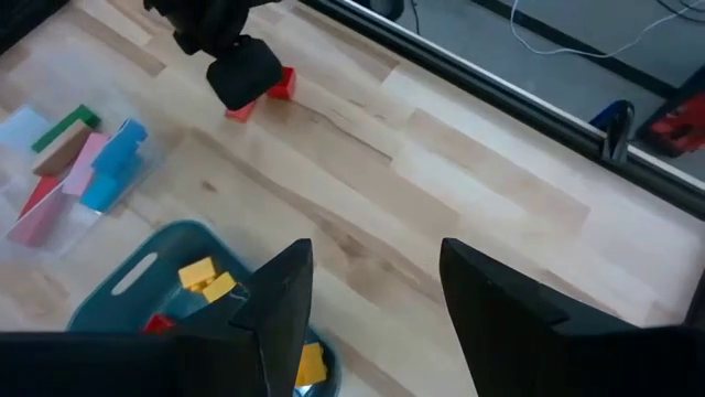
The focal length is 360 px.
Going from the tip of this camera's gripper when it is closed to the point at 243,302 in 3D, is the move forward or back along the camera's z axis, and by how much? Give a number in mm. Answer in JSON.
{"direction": "back", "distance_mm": 42}

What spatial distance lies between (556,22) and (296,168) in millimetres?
1654

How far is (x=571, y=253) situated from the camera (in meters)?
0.371

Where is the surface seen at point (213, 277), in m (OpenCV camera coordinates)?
(-0.131, 0.078, 0.343)

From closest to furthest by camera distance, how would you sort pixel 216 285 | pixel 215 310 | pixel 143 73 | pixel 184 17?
pixel 215 310
pixel 184 17
pixel 216 285
pixel 143 73

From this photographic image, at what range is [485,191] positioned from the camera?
0.397m

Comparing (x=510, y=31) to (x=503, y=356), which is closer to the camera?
(x=503, y=356)

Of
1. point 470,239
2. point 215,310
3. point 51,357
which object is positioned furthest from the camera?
point 470,239

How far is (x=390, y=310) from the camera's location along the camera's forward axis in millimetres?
358

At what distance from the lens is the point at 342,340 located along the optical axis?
350mm

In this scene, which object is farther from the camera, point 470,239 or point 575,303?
point 470,239

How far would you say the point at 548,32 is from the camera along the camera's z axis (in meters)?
1.531

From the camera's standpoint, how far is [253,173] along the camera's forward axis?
413 mm

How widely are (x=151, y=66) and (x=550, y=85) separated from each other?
1.472m

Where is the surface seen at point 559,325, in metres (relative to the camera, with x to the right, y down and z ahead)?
(0.035, 0.021, 0.059)

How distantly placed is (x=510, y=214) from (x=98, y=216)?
1.497ft

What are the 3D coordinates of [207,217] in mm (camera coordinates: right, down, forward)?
(-157, 24, 396)

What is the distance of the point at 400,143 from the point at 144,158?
11.90 inches

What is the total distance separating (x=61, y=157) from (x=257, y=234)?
0.243m

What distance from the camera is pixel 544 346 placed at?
2.36 inches

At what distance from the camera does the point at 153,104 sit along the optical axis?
1.474 feet

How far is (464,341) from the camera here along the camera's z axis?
0.298 ft

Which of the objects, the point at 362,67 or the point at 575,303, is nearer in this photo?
the point at 575,303

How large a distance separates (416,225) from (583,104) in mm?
1386

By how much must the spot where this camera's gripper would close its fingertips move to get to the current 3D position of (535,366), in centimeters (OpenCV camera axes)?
(2.2, 1.1, -4.7)

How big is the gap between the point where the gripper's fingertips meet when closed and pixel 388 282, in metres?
0.269

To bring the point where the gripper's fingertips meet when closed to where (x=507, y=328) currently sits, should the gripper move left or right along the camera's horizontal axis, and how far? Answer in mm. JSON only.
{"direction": "right", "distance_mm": 21}
